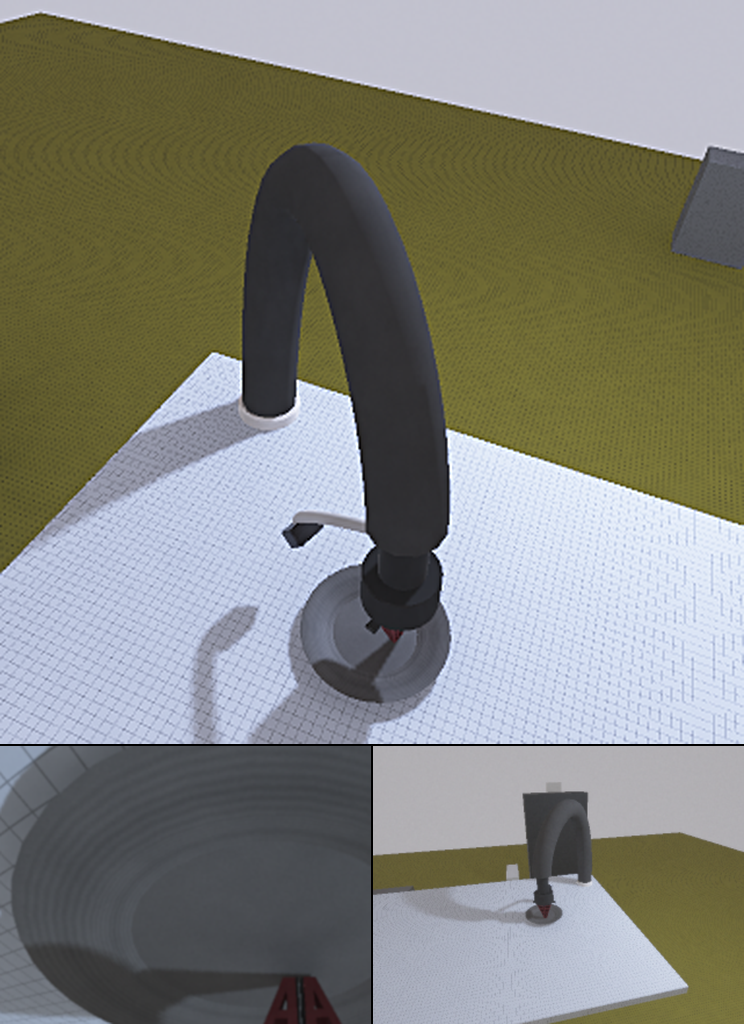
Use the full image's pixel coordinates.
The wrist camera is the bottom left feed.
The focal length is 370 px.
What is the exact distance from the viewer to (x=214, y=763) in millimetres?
64

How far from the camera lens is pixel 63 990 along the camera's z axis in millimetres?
136

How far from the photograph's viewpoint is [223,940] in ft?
0.389

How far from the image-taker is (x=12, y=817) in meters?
0.096

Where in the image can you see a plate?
[265,881]

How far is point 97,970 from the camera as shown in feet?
0.424
